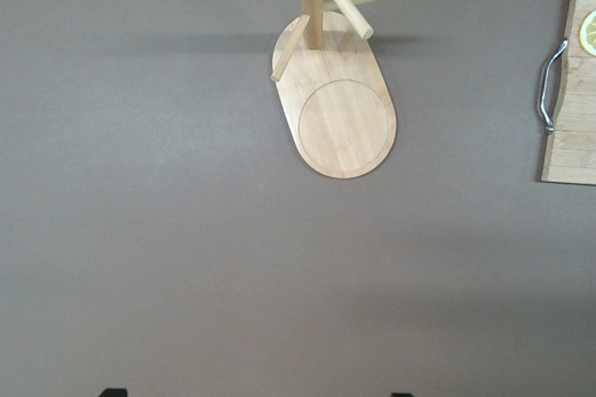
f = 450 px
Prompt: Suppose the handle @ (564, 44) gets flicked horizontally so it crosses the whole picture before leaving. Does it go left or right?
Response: left

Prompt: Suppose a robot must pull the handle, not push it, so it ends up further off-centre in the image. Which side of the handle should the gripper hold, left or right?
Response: right

